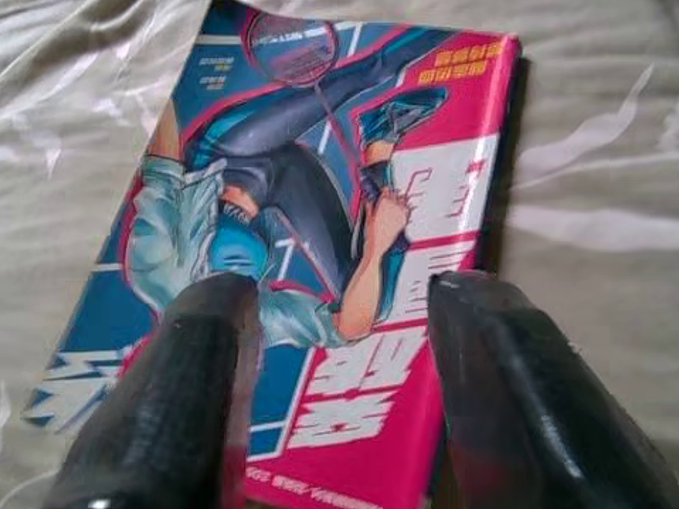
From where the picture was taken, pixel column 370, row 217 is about 23 cm away.
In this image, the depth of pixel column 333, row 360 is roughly 21 cm.
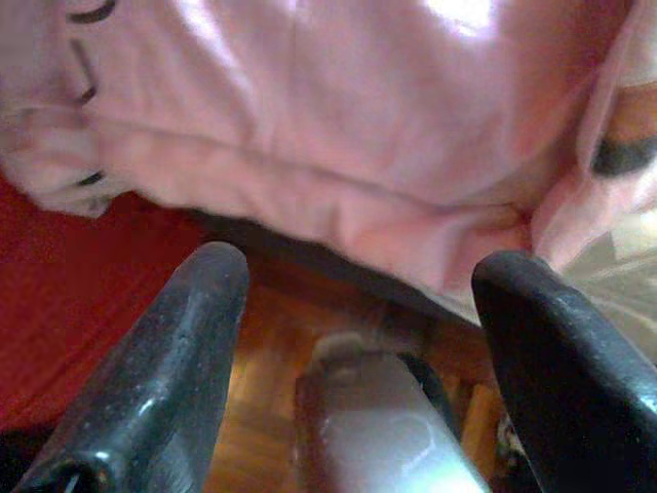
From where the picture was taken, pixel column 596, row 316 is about 7 cm away.
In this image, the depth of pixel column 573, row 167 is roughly 13 cm.
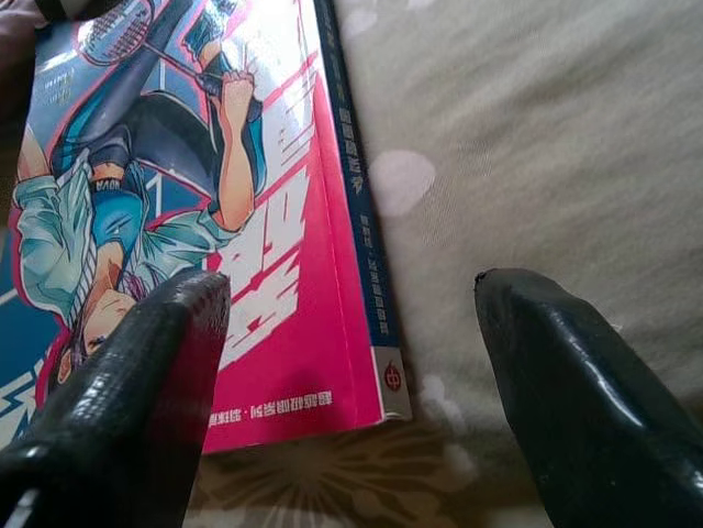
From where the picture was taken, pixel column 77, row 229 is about 17 cm away.
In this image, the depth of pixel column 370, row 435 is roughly 11 cm.
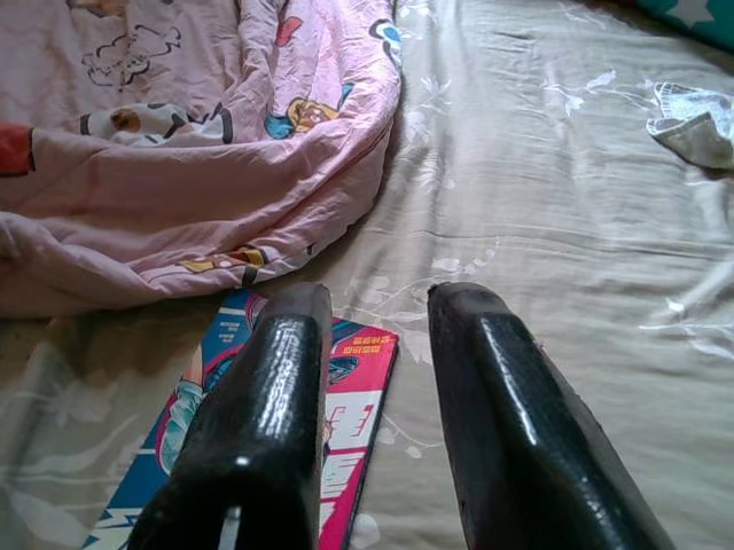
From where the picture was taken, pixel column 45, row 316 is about 36 cm away.
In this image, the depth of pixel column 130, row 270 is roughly 36 cm.
